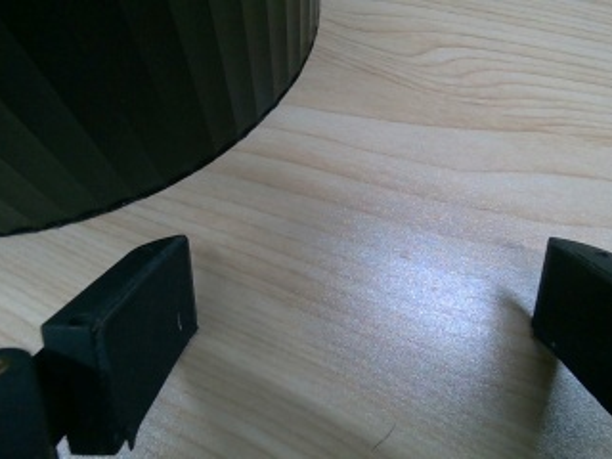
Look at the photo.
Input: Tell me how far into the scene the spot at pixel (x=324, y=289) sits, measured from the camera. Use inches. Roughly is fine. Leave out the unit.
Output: 4
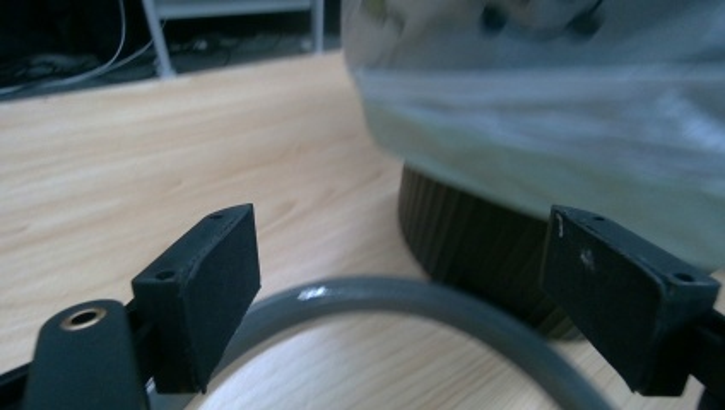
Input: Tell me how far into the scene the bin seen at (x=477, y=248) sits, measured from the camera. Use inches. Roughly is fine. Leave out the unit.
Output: 8
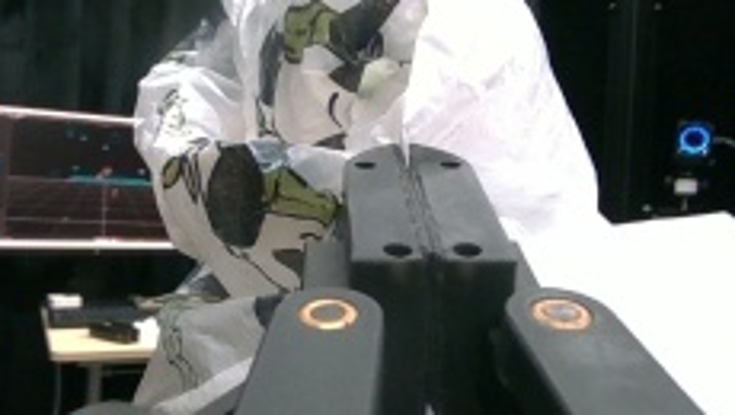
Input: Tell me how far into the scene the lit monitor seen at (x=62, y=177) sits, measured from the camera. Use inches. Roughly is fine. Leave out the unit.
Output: 65
